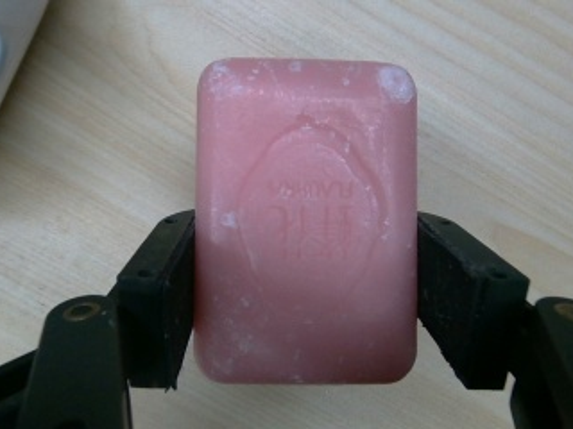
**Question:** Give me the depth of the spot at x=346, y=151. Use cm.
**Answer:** 8.4 centimetres or so.

